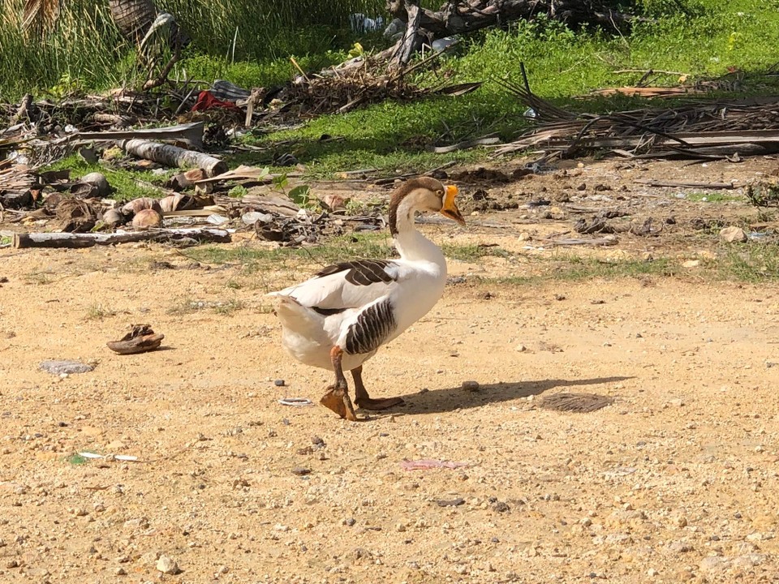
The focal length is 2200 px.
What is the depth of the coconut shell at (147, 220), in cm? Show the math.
Opposite edges: (132, 220), (162, 218)
Physical size ~ 28.3 cm
Size in pixels = sqrt((162 - 132)**2 + (220 - 218)**2) = 30 px
Distance from the camera = focal length * physical size / size in pixels = 2200 * 28.3 / 30 = 2075.3 cm
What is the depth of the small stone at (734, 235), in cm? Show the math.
Opposite edges: (719, 236), (745, 233)
Physical size ~ 21.1 cm
Size in pixels = sqrt((745 - 719)**2 + (236 - 233)**2) = 26 px
Distance from the camera = focal length * physical size / size in pixels = 2200 * 21.1 / 26 = 1785.4 cm
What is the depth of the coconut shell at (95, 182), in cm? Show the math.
Opposite edges: (87, 174), (110, 193)
Physical size ~ 32.5 cm
Size in pixels = sqrt((110 - 87)**2 + (193 - 174)**2) = 30 px
Distance from the camera = focal length * physical size / size in pixels = 2200 * 32.5 / 30 = 2383.3 cm
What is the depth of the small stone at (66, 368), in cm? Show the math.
Opposite edges: (38, 367), (94, 367)
Physical size ~ 31.5 cm
Size in pixels = 94 - 38 = 56 px
Distance from the camera = focal length * physical size / size in pixels = 2200 * 31.5 / 56 = 1237.5 cm
